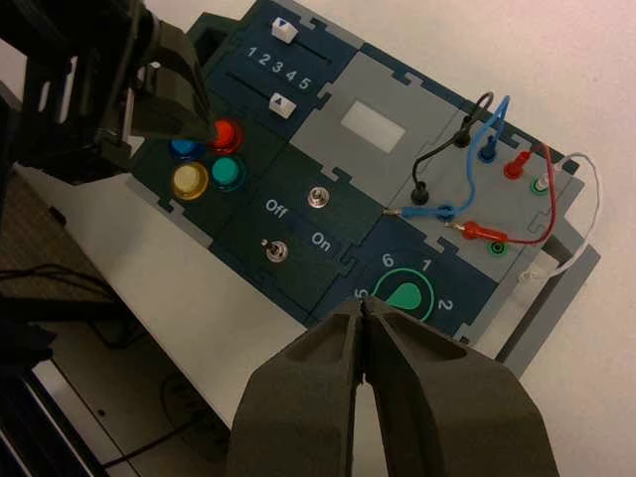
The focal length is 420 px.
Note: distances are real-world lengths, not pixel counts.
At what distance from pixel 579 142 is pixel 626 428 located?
0.257 metres

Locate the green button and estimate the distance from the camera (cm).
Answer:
(227, 172), 34.2 cm

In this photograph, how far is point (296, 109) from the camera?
1.153ft

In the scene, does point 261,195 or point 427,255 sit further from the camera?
point 261,195

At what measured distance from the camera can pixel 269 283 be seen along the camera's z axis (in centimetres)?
32.9

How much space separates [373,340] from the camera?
0.384 feet

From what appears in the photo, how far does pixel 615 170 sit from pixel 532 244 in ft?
0.548

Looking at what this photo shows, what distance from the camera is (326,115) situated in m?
0.346

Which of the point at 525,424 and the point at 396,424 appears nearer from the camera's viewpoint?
the point at 525,424

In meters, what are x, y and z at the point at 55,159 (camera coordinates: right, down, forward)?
(-0.117, -0.035, 0.193)

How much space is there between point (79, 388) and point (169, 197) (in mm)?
311

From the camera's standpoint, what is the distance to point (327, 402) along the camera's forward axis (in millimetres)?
74

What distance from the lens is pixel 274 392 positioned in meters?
0.077

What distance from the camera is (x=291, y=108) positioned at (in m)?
0.346

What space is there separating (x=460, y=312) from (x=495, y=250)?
52 mm

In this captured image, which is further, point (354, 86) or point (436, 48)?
point (436, 48)

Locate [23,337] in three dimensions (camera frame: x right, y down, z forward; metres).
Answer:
(-0.280, 0.094, 0.415)

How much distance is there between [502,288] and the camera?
296 mm
